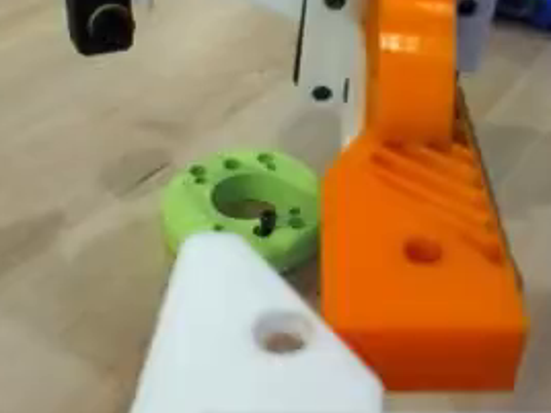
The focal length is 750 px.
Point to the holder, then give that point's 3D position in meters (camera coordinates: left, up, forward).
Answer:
[247,360], at (0.004, -0.026, 0.131)

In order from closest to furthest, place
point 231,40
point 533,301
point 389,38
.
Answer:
point 389,38 < point 533,301 < point 231,40

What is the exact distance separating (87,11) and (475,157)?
211mm

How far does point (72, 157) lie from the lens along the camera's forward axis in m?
0.47

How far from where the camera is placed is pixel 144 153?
471 millimetres

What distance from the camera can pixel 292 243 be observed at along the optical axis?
1.249 ft

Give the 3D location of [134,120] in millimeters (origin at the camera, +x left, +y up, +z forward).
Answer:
(89, 56, 498)

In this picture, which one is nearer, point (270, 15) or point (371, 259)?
point (371, 259)

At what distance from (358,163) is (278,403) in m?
0.06

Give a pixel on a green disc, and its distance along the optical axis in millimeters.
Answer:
(239,202), 428 millimeters

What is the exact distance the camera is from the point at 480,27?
0.25 m

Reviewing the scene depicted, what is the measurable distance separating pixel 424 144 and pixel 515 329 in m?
0.06

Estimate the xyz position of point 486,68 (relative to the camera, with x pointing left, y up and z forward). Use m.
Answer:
(-0.161, 0.105, 0.552)

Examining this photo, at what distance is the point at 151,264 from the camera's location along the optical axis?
1.308 feet

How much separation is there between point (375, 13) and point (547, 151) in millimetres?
333

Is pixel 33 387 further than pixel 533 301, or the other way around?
pixel 533 301

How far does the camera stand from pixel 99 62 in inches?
21.72

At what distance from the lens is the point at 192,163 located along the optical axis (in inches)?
16.87

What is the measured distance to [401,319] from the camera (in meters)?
0.13
